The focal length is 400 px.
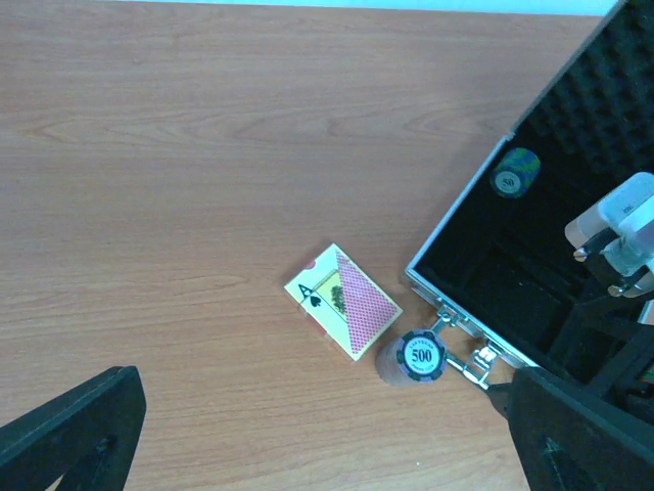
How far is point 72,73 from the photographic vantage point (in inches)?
17.68

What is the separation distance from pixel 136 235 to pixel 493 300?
0.35 metres

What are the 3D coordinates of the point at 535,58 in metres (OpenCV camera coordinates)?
(0.289, -0.256, 0.536)

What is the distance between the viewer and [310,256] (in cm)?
39.6

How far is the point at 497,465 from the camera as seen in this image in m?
0.34

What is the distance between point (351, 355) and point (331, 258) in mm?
90

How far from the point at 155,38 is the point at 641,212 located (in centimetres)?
52.1

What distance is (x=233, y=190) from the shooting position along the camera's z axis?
414 millimetres

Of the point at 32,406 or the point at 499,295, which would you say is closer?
the point at 32,406

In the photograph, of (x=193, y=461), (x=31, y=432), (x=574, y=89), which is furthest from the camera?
(x=574, y=89)

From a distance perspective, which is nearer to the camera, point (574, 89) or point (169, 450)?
point (169, 450)

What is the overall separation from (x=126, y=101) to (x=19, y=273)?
0.694 feet

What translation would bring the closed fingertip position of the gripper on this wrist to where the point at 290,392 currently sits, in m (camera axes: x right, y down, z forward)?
(-0.029, 0.091, 0.251)

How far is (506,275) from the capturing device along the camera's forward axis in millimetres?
397

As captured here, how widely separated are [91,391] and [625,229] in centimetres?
18.2

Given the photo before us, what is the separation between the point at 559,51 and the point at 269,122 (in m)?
0.42

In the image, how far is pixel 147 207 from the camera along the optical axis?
0.40 meters

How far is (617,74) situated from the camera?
0.32 meters

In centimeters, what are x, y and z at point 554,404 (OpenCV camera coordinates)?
(4.5, 3.0, 7.6)

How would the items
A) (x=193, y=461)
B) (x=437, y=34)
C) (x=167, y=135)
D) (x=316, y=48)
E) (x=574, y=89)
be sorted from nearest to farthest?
(x=193, y=461) → (x=574, y=89) → (x=167, y=135) → (x=316, y=48) → (x=437, y=34)

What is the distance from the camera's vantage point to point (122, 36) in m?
0.48

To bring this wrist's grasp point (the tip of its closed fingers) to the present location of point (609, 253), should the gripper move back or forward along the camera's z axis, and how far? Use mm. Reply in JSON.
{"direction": "forward", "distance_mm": 65}

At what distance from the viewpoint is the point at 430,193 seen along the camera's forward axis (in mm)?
438

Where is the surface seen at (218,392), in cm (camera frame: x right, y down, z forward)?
(-8.9, 12.3, 34.0)

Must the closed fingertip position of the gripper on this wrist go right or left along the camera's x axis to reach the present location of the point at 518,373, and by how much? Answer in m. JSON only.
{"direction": "right", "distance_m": 0.044}

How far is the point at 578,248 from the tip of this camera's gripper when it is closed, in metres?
0.14

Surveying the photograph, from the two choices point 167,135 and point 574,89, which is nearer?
point 574,89
